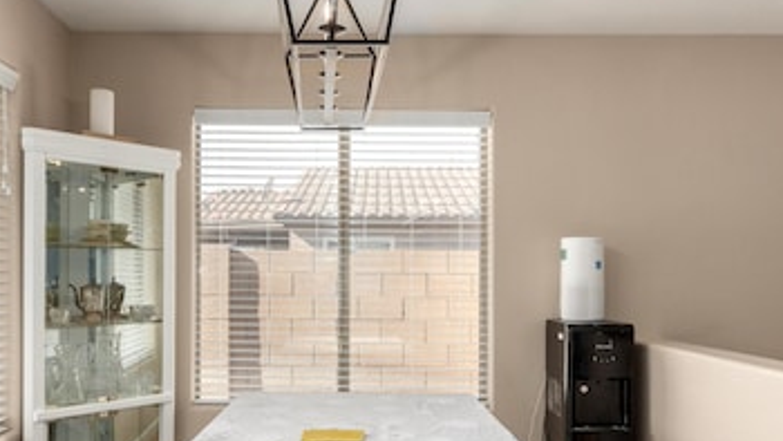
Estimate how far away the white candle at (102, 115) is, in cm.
310.2
